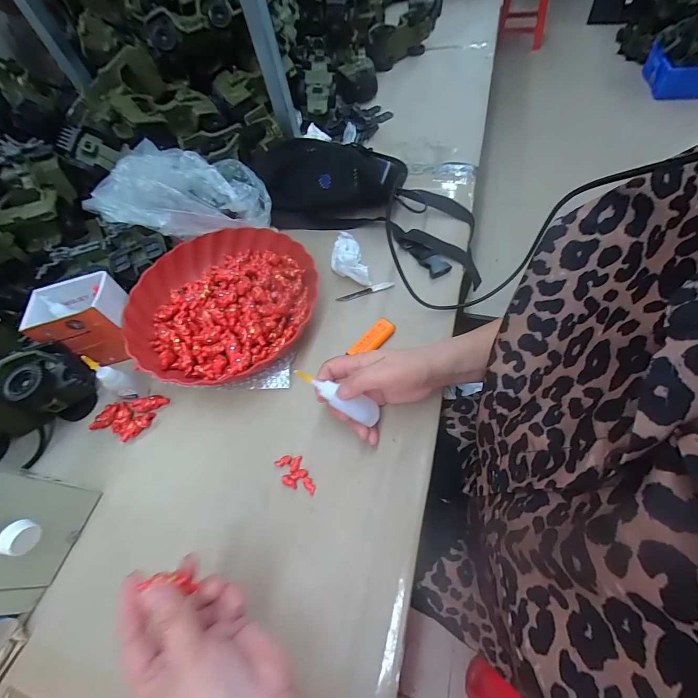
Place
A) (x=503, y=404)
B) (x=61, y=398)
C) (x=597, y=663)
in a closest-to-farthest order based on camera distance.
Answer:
1. (x=597, y=663)
2. (x=503, y=404)
3. (x=61, y=398)

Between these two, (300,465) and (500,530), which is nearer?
(500,530)

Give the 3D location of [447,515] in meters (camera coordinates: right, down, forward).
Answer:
(0.125, 0.211, 0.421)

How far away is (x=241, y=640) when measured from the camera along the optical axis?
224 mm

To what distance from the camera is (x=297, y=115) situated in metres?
0.720

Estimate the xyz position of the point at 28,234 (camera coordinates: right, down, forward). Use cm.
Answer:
(-45.2, -16.1, 47.2)

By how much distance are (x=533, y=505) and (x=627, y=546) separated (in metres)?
0.073

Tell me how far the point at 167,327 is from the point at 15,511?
236 millimetres

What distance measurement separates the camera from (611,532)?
5.92 inches

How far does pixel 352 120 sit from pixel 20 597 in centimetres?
86.0

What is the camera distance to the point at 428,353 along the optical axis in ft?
1.104

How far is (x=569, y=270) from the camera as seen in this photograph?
0.842 feet

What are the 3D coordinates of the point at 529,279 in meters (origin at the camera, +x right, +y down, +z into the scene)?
(0.148, -0.057, 0.271)

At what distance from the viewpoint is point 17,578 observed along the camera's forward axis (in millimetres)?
295

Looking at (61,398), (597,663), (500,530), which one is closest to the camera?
(597,663)

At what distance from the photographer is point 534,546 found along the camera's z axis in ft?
0.639

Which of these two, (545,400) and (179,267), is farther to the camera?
(179,267)

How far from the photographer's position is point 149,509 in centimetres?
34.3

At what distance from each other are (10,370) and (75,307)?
3.95 inches

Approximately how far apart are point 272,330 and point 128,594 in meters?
0.268

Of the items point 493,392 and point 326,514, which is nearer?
point 493,392

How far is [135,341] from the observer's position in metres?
0.418

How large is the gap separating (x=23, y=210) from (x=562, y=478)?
0.674 meters
